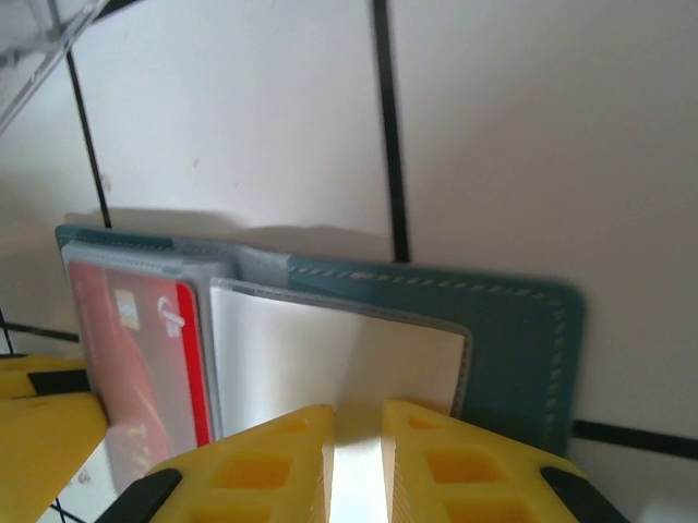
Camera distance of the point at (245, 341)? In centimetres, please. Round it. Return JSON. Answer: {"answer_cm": 10}
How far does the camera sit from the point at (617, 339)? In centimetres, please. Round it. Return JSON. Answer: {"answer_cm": 7}
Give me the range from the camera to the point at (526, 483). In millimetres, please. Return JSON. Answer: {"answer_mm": 59}
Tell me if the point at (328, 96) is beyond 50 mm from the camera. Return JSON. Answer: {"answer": true}
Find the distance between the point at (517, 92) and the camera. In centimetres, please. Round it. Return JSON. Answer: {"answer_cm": 7}
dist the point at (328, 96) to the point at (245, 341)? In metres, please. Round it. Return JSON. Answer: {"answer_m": 0.06}
